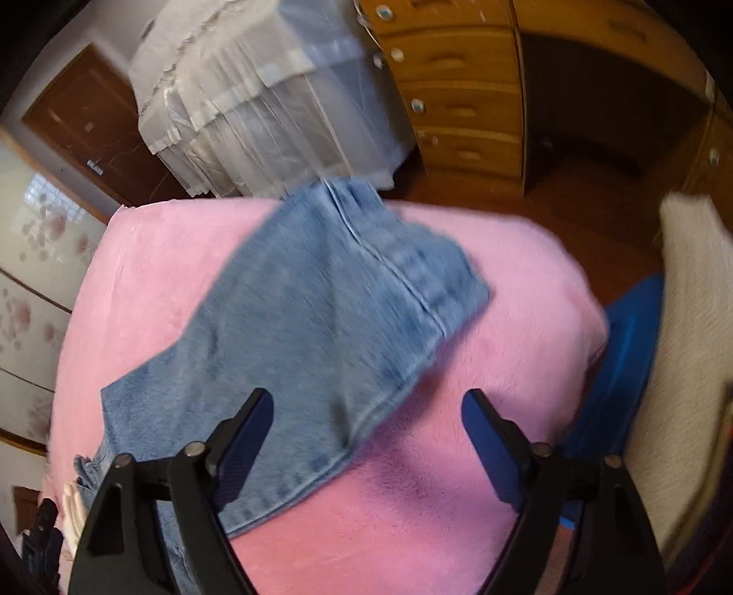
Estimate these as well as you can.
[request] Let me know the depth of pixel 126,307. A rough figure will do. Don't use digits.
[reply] thirty-six centimetres
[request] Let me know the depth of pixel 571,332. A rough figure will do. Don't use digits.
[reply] thirteen centimetres
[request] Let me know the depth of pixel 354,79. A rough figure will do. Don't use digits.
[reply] sixty-two centimetres
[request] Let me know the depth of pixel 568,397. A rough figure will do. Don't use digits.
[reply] twelve centimetres
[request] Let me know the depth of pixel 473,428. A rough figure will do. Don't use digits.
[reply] nine centimetres
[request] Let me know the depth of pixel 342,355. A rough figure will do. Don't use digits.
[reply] fourteen centimetres
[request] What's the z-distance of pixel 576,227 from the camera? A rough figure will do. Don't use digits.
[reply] sixty-four centimetres
